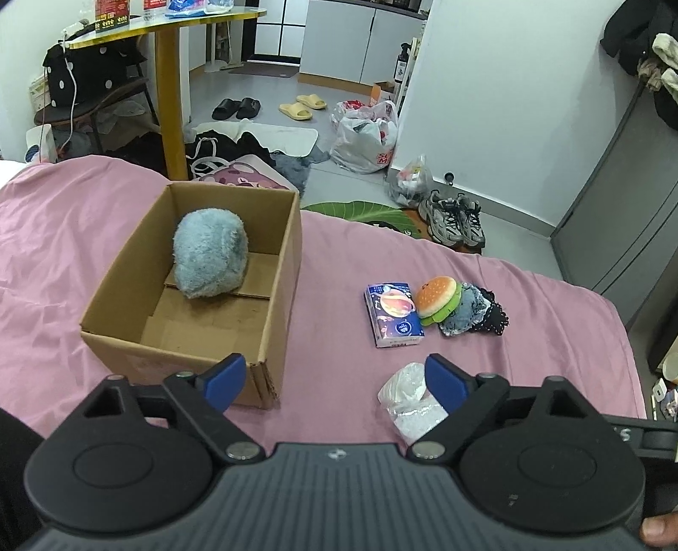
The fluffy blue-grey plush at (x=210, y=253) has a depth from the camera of 26.6 centimetres.
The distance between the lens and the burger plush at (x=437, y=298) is 32.2 centimetres.
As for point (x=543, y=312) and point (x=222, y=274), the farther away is point (x=543, y=312).
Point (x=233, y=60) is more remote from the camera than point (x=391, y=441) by 198.6 centimetres.
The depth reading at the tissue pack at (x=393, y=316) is 32.0 centimetres.
